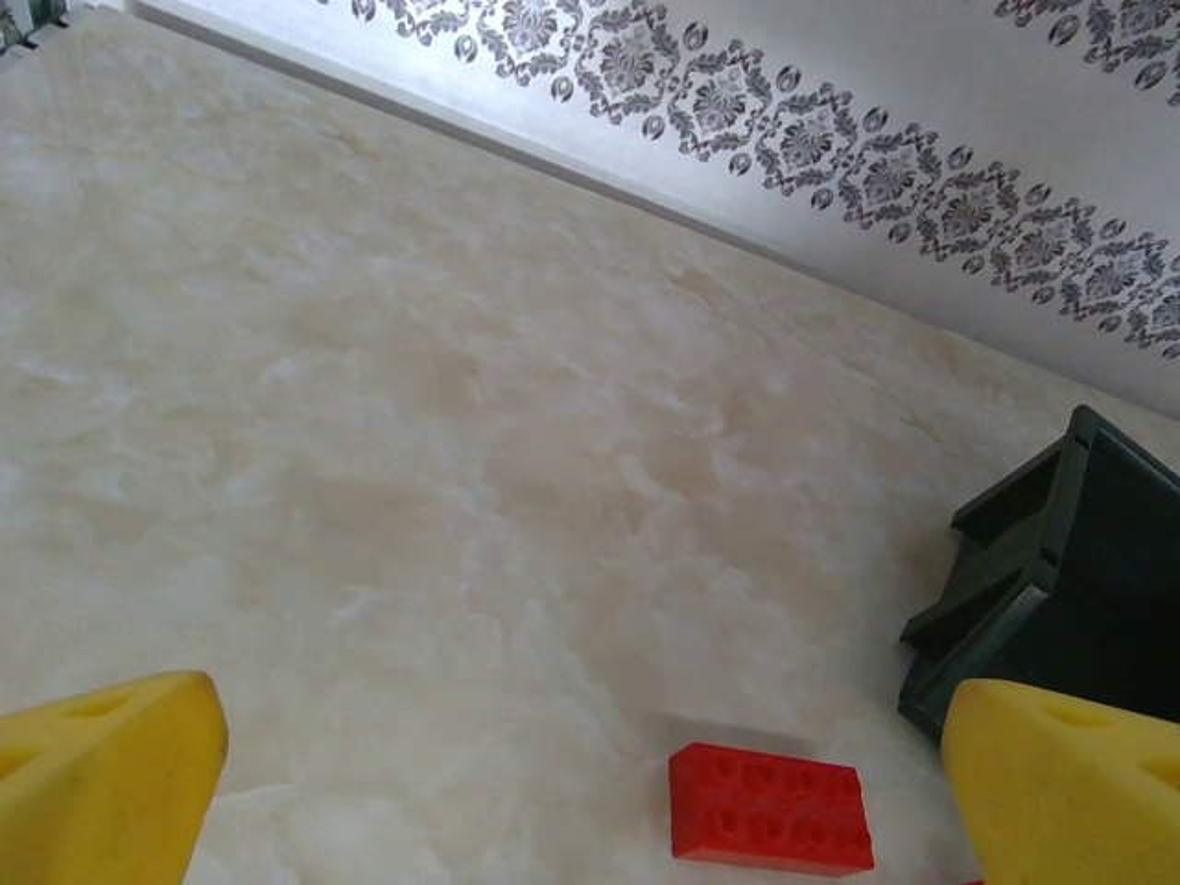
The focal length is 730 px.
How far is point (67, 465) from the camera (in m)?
0.24
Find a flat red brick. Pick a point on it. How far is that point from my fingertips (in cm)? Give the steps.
Where the fingertips would meet: pixel (584, 713), depth ≈ 9.4 cm
Flat red brick: pixel (769, 804), depth ≈ 23.3 cm
Ahead = object depth - fingertip depth = 23.3 - 9.4 = 13.9 cm
Right of the fingertips ≈ 6.1 cm
Down from the fingertips ≈ 8.1 cm
Straight-line distance = √(ahead² + right² + down²) = √(13.9² + 6.1² + 8.1²) = 17.2 cm
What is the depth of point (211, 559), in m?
0.24
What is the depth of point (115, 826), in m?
0.07
